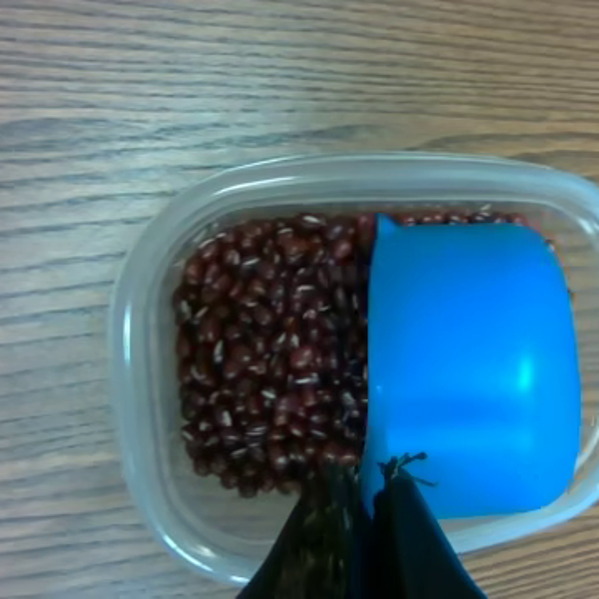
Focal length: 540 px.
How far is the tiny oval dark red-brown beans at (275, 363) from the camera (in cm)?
17.0
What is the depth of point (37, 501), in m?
0.193
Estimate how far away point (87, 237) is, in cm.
18.8
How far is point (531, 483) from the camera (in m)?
0.121
